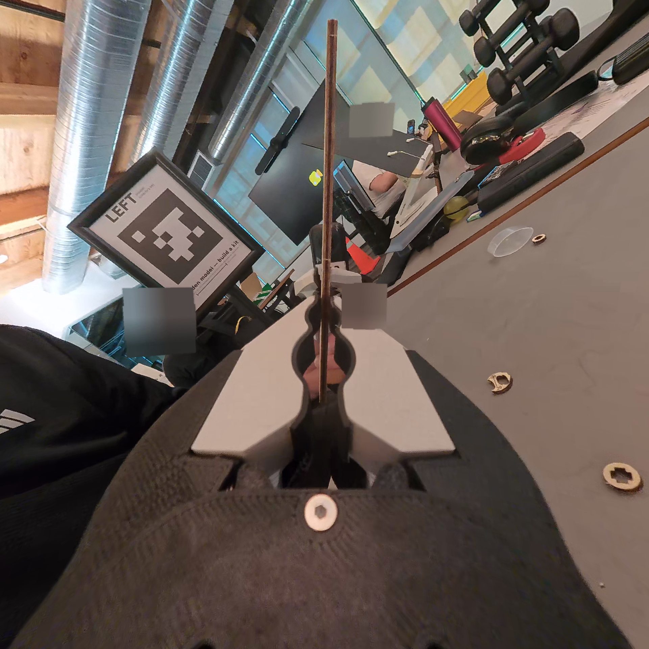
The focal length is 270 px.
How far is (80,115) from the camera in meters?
2.268

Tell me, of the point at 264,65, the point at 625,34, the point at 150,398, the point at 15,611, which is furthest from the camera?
the point at 264,65

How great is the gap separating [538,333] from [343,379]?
17.2 centimetres

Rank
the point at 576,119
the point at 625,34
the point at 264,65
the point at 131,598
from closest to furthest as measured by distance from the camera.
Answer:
the point at 131,598 < the point at 576,119 < the point at 625,34 < the point at 264,65

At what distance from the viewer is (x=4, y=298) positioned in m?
3.362

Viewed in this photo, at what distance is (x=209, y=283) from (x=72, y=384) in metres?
0.369

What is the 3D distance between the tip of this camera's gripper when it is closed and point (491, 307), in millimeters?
215

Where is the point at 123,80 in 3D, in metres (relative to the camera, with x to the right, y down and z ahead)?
(-1.688, -2.051, 2.287)

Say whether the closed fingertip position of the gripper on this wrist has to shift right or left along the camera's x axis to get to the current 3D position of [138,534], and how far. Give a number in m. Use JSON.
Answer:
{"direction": "left", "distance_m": 0.034}

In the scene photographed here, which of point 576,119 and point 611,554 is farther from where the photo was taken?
point 576,119

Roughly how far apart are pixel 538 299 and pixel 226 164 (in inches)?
231.04

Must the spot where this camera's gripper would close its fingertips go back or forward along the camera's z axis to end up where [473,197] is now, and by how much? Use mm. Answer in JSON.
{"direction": "forward", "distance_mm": 354}

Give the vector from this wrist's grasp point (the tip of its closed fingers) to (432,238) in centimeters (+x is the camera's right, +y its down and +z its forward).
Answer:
(20.8, -15.1, 37.3)

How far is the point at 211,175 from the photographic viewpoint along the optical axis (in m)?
4.528

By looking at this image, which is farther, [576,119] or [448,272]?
[576,119]

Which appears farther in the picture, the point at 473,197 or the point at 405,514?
the point at 473,197

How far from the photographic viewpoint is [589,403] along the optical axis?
160mm

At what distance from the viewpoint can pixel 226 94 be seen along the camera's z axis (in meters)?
4.146

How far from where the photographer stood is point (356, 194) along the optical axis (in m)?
1.629

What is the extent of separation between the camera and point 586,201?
0.290 m

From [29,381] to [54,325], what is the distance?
181.96 inches

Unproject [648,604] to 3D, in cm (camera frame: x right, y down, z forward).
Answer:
(12.0, 10.3, 10.1)

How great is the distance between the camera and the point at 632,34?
1.792 feet

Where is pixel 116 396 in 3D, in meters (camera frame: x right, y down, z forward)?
(-0.269, 0.093, 0.351)

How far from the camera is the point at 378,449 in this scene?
66mm

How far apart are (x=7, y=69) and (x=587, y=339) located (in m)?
3.958

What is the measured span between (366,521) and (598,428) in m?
0.174
